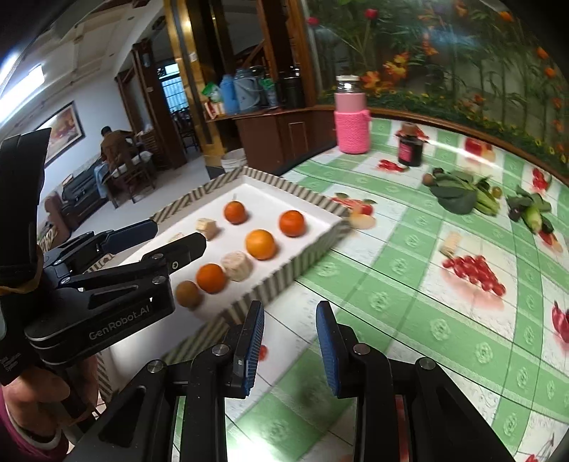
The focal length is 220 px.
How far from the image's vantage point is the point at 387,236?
254mm

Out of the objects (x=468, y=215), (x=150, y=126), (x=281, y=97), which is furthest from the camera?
(x=150, y=126)

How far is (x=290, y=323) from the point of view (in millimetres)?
193

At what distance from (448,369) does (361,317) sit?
0.10 metres

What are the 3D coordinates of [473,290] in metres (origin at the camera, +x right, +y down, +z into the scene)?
(0.205, 0.041, 0.172)

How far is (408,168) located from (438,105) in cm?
94.7

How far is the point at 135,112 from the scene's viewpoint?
294.9cm

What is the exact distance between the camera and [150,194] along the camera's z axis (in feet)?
8.39

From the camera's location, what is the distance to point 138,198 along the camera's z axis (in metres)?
2.59

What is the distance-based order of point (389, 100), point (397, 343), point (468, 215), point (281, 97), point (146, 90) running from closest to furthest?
point (397, 343) → point (468, 215) → point (389, 100) → point (281, 97) → point (146, 90)

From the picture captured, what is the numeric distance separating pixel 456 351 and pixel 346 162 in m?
0.40

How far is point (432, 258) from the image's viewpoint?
21.6 cm

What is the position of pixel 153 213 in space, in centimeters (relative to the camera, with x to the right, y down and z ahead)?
(-149.0, -44.1, 210.9)

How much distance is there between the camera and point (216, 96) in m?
1.42

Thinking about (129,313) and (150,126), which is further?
(150,126)

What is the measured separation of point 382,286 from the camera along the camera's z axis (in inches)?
8.10

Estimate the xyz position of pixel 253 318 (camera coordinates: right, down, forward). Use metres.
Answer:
(-0.016, 0.032, 0.102)

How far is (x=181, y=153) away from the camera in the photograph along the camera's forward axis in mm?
3136

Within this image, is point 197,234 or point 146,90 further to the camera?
point 146,90

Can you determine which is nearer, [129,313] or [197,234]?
[129,313]

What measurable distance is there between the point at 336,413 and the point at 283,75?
5.636 ft

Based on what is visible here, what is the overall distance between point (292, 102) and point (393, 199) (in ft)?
4.21

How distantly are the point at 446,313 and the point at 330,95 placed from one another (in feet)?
4.74
